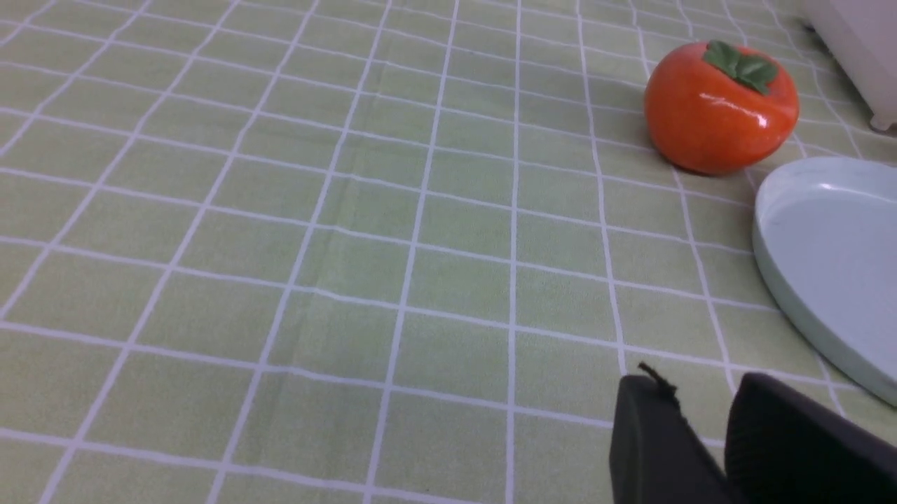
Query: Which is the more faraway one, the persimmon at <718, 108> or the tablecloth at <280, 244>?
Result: persimmon
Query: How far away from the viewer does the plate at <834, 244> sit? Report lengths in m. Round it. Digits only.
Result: 0.32
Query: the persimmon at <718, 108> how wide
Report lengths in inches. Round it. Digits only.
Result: 3
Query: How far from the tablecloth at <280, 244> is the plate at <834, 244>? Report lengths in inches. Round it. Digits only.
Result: 11
